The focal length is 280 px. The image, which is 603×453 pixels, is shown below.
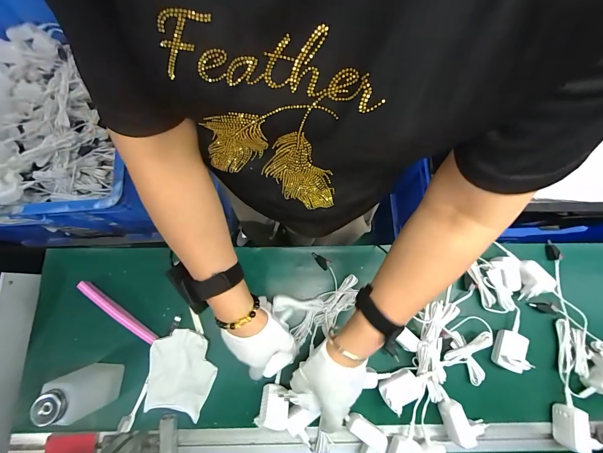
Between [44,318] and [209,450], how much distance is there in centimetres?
36.2

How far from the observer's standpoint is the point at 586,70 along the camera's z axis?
5.48 inches

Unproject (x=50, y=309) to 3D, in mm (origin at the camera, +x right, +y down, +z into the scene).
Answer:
(-440, 144, 478)

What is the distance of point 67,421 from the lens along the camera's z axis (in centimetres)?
35.4

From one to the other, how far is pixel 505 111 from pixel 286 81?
13.7 cm

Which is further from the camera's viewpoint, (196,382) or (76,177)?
(76,177)

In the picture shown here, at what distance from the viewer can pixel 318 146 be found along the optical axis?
21.9cm

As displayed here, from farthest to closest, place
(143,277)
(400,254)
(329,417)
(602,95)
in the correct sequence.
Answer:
(143,277), (329,417), (400,254), (602,95)

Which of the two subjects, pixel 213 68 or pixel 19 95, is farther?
pixel 19 95

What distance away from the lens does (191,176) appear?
31.5 centimetres

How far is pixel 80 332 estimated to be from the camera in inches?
18.96

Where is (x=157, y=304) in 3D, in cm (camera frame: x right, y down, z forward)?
(-27.3, 14.6, 51.9)

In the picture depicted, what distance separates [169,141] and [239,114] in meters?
0.123

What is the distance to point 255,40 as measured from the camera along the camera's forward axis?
0.168 meters

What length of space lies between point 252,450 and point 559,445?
492 millimetres

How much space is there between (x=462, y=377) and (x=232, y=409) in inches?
15.57

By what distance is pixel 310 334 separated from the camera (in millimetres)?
464

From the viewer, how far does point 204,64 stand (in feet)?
0.588

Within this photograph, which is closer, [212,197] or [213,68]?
[213,68]

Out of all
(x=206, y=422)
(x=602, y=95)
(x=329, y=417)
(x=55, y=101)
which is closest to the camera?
(x=602, y=95)

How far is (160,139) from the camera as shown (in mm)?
281

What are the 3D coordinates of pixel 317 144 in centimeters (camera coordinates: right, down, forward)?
(1.2, -6.4, 21.8)

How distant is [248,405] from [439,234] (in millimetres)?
414
